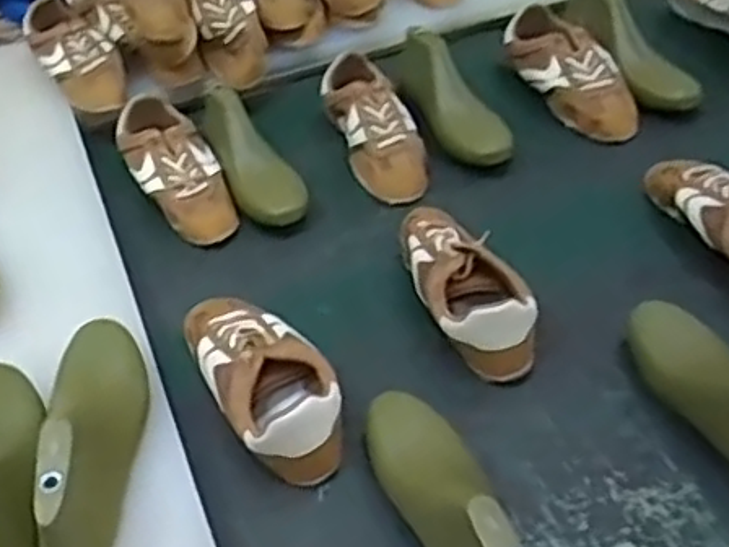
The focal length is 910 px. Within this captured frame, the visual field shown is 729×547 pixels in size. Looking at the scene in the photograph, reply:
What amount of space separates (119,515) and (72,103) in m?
0.665

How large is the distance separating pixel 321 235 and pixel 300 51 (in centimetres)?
36.3

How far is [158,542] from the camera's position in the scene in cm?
67.2

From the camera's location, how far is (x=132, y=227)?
105.5 cm

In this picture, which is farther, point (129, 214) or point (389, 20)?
point (389, 20)

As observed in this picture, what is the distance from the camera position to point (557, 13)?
1303mm

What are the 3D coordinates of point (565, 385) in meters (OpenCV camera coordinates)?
(0.182, 0.104, 0.872)

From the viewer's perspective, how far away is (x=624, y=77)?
1.216 meters

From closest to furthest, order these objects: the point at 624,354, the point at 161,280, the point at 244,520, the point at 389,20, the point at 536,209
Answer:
the point at 244,520
the point at 624,354
the point at 161,280
the point at 536,209
the point at 389,20

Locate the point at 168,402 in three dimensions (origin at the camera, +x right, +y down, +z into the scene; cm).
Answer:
(-17.8, 11.7, 80.2)

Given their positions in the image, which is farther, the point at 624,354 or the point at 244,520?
the point at 624,354

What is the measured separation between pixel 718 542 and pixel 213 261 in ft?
1.842

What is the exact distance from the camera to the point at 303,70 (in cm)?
120.0

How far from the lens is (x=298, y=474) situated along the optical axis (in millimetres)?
775

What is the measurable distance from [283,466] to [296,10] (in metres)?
0.702

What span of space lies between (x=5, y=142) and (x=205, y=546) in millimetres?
653

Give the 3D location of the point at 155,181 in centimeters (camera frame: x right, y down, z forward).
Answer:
(-24.4, -10.7, 104.0)

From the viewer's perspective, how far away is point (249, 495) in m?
0.755

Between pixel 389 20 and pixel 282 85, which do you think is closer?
pixel 282 85

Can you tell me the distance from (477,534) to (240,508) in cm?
20.7

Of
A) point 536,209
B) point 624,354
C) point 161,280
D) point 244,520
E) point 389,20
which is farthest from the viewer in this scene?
point 389,20

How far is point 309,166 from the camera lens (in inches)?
44.35

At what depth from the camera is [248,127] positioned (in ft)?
3.559
